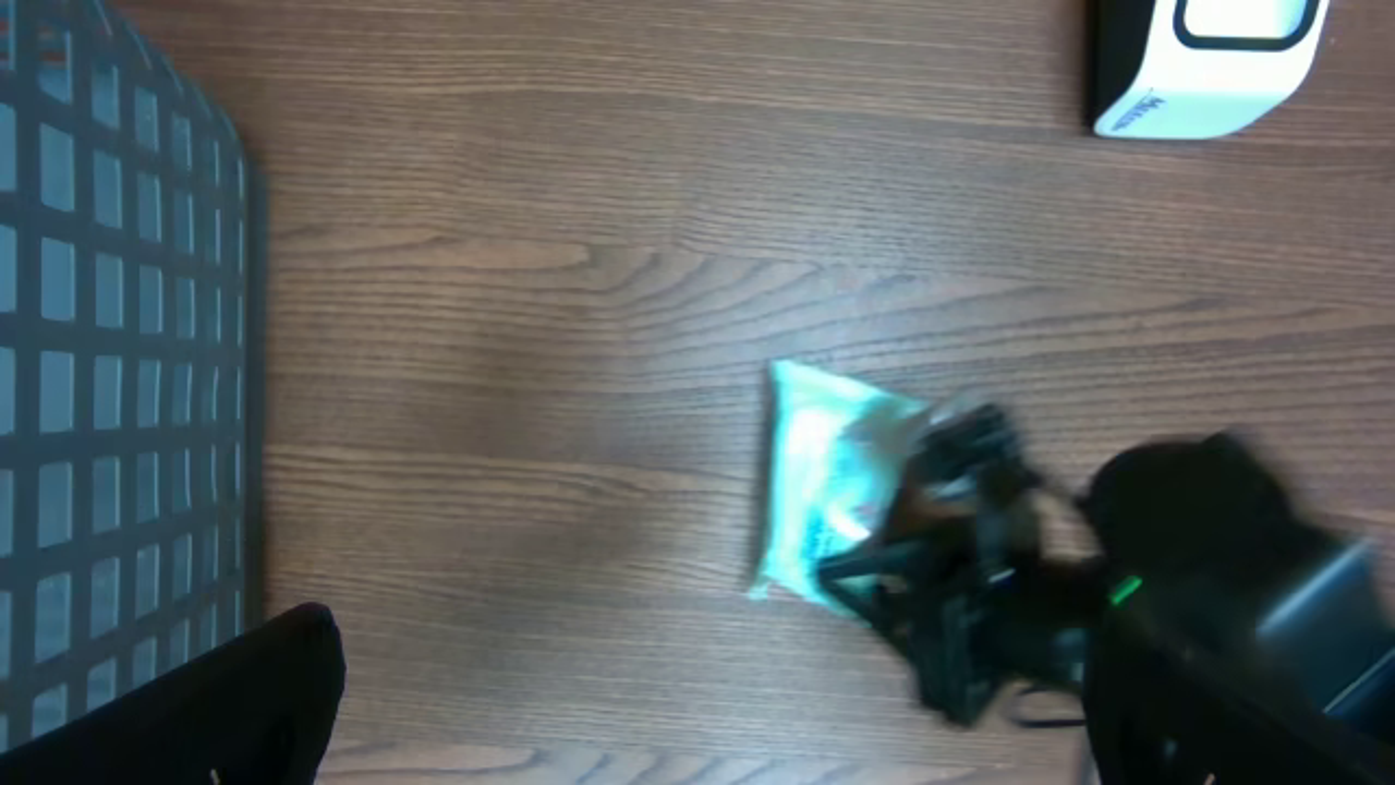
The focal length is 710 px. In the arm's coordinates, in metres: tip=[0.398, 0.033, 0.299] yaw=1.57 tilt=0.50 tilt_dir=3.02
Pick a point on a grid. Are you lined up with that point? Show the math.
Grid: at (127, 454)
Spot straight below the gripper: (663, 474)
Gap right in the picture ≈ -0.202 m
Gap up in the picture ≈ 0.015 m
Picture right, in the arm's axes = (cos(yaw), sin(yaw)) = (cos(1.57), sin(1.57)) = (0.001, 1.000)
Picture up, in the arm's axes = (-sin(yaw), cos(yaw)) = (-1.000, 0.001)
Move = gap right * picture right + gap up * picture up = -0.202 * (0.001, 1.000) + 0.015 * (-1.000, 0.001) = (-0.015, -0.202) m
New position = tip + move = (0.398, 0.033) + (-0.015, -0.202) = (0.383, -0.169) m
Distance to move = sqrt((-0.015)^2 + (-0.202)^2) = 0.203 m
Lined up (within 0.02 m)? 0.203 >= 0.02, so no
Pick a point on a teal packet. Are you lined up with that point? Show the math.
Teal packet: at (844, 428)
Spot straight below the gripper: (663, 474)
Gap right in the picture ≈ 0.102 m
Gap up in the picture ≈ 0.028 m
Picture right, in the arm's axes = (cos(yaw), sin(yaw)) = (cos(1.57), sin(1.57)) = (0.001, 1.000)
Picture up, in the arm's axes = (-sin(yaw), cos(yaw)) = (-1.000, 0.001)
Move = gap right * picture right + gap up * picture up = 0.102 * (0.001, 1.000) + 0.028 * (-1.000, 0.001) = (-0.028, 0.102) m
New position = tip + move = (0.398, 0.033) + (-0.028, 0.102) = (0.370, 0.135) m
Distance to move = sqrt((-0.028)^2 + 0.102^2) = 0.106 m
Lined up (within 0.02 m)? 0.106 >= 0.02, so no
